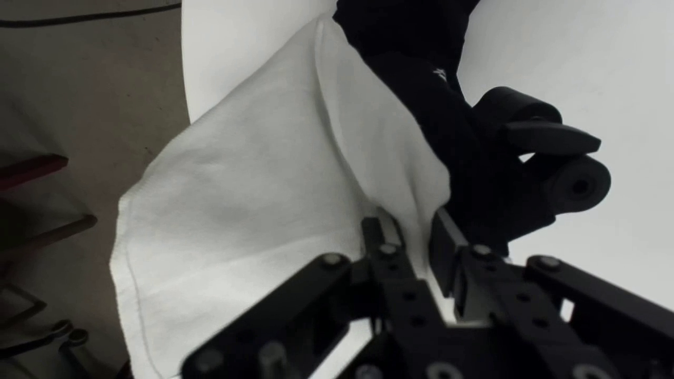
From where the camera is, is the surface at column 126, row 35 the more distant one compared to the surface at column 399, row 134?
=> yes
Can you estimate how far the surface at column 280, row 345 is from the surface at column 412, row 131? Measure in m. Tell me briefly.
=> Roughly 0.109 m.
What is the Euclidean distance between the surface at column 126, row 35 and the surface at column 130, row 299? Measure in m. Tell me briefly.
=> About 1.267 m, straight-line.
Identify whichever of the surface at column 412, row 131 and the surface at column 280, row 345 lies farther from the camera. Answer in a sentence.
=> The surface at column 412, row 131 is further.
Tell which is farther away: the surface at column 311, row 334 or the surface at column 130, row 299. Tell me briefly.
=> Looks like the surface at column 130, row 299.
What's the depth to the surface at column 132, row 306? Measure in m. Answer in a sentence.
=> It's roughly 0.215 m from the lens.
